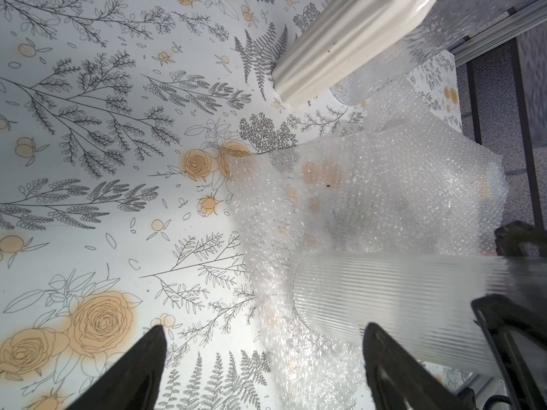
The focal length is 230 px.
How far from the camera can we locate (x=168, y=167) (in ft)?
0.670

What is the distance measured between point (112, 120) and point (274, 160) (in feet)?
0.531

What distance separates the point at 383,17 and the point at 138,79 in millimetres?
204

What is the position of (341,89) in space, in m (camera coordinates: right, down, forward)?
(0.095, -0.153, 0.331)

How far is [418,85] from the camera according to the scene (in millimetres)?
505

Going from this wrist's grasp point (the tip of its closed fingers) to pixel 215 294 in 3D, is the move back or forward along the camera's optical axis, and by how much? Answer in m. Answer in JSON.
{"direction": "forward", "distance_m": 0.122}

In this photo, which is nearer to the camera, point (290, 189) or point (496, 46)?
point (290, 189)

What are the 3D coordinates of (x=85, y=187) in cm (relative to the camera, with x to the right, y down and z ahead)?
(-14.4, -1.2, 16.9)

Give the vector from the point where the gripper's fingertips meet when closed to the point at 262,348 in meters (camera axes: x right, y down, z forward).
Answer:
(-0.007, 0.090, 0.144)

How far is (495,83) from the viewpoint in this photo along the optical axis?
24.69 inches

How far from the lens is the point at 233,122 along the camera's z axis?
24.6 cm

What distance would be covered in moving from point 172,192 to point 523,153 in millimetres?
793

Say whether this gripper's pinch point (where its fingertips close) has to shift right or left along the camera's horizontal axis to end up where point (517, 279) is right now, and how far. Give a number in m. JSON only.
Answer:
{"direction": "right", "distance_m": 0.147}

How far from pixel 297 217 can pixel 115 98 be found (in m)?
0.212

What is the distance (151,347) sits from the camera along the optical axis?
0.266 feet

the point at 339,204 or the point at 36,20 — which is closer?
the point at 36,20

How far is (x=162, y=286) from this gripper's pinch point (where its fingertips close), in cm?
13.3

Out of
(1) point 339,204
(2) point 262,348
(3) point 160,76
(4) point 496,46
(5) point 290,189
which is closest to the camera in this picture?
(3) point 160,76

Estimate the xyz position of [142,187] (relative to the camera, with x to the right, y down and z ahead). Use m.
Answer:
(-0.112, -0.014, 0.191)

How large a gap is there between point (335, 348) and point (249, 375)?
124mm

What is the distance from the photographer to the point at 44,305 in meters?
0.150

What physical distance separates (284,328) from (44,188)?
246 mm

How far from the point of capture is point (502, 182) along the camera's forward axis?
510mm

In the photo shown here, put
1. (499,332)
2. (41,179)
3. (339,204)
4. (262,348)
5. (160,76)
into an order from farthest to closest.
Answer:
(339,204)
(262,348)
(160,76)
(41,179)
(499,332)

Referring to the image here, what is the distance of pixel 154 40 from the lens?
0.679 feet

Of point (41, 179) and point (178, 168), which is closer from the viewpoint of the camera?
point (41, 179)

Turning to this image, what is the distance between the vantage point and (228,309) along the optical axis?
22.3 centimetres
